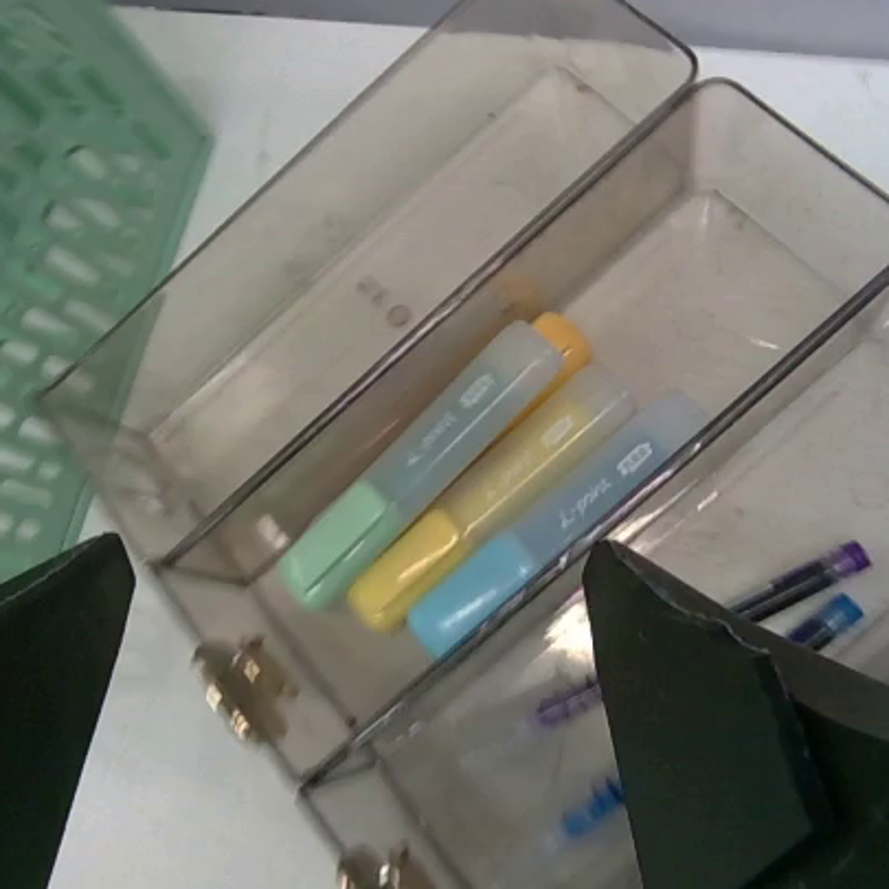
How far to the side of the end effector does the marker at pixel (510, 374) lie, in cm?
4.4 cm to the right, approximately.
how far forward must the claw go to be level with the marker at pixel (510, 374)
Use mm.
Close to 117 mm.
